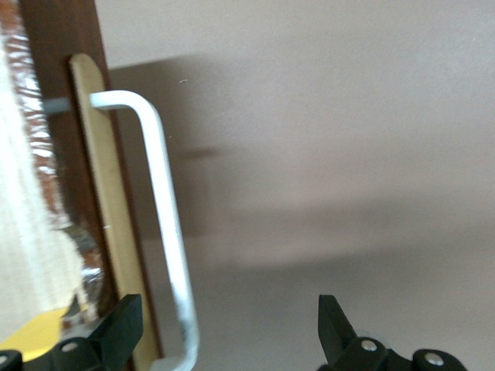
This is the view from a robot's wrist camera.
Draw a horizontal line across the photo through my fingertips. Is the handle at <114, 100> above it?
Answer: Yes.
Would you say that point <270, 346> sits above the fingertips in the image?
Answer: No.
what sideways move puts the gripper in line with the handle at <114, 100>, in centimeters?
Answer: 6.0 centimeters to the left, roughly.
